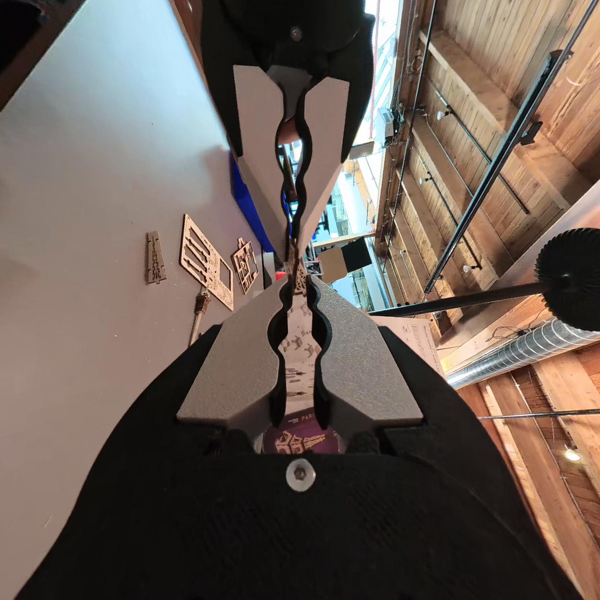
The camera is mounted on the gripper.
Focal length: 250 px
Question: Identify the one closer to the camera: the spot at pixel (191,380) or the spot at pixel (233,191).
[1] the spot at pixel (191,380)
[2] the spot at pixel (233,191)
Answer: 1

Question: camera distance: the spot at pixel (4,344) less than the spot at pixel (588,467)?
[1] No
[2] Yes
Answer: 2

Question: the spot at pixel (359,152) further from lens than the spot at pixel (576,122)
[1] No
[2] Yes
Answer: 2

Question: How far does the camera sit from the spot at pixel (227,292)?
[1] 35.2 inches
[2] 18.1 inches
Answer: 2

